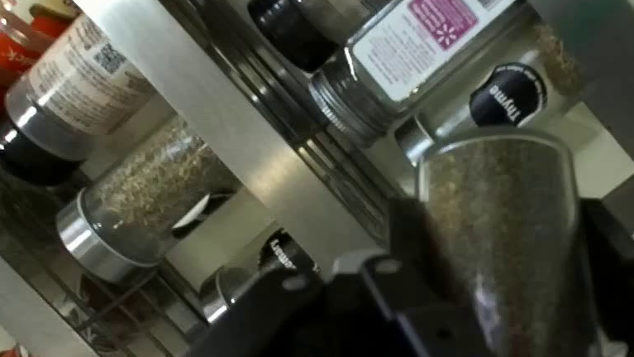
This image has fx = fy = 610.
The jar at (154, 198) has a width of 4.0 centimetres.
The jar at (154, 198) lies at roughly 24.2 centimetres from the camera.
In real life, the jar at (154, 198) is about 7.0 centimetres long.
